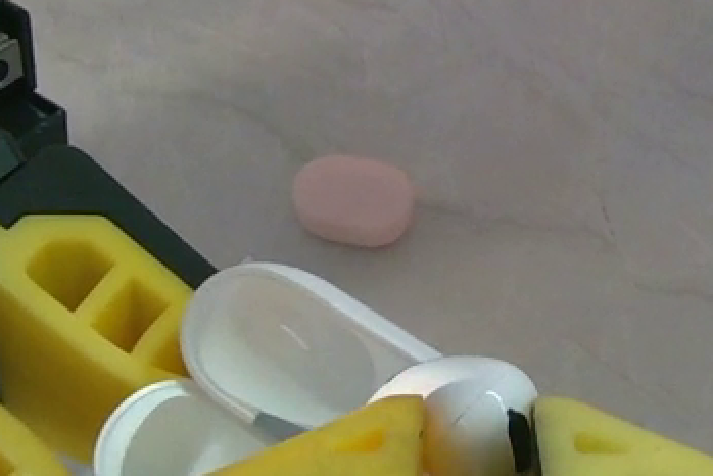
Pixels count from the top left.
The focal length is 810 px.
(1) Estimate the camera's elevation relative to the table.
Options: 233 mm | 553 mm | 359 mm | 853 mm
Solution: 359 mm
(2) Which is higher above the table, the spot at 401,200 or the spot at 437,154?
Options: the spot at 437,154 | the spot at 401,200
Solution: the spot at 401,200
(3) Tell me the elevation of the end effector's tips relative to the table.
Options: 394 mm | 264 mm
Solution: 264 mm
